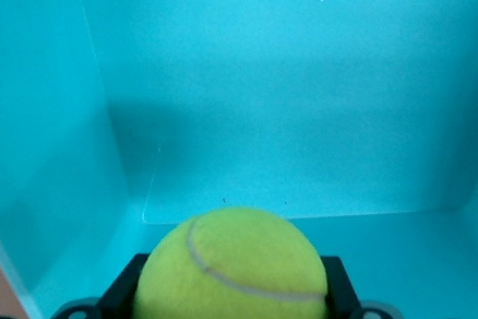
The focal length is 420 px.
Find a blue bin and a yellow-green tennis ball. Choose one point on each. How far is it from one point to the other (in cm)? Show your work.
Blue bin: pixel (358, 47), depth ~ 21.7 cm
Yellow-green tennis ball: pixel (229, 299), depth ~ 11.6 cm
Difference across the image ~ 10.4 cm
Depth difference = 21.7 - 11.6 = 10.1 cm
Total distance = sqrt(difference across the image**2 + depth difference**2) = sqrt(10.4**2 + 10.1**2) = 14.5 cm
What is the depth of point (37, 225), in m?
0.155
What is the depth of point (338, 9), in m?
0.205
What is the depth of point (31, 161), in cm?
15.0
